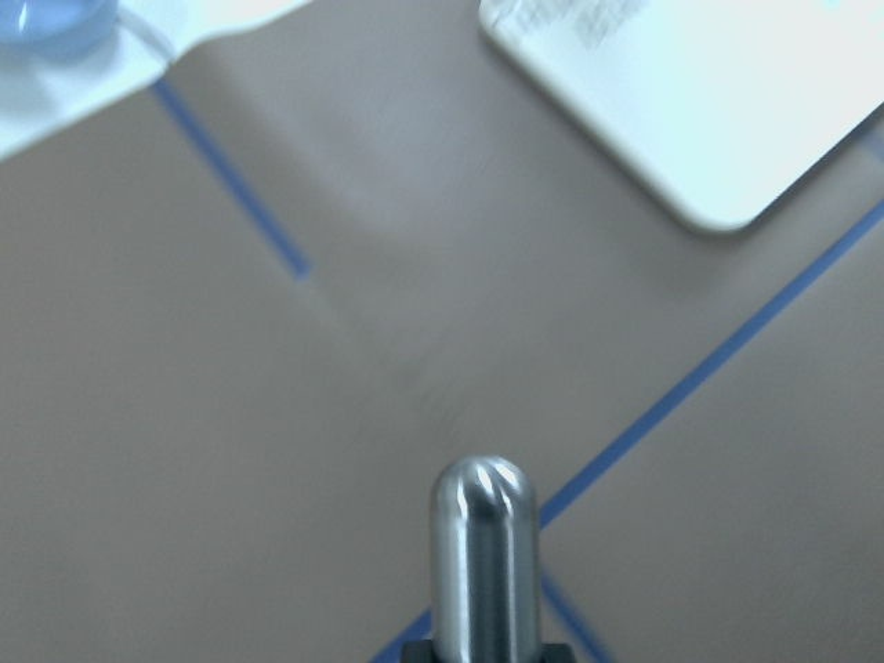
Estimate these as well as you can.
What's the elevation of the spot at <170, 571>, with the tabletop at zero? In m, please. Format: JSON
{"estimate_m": 0.000}
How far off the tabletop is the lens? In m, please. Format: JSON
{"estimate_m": 0.365}
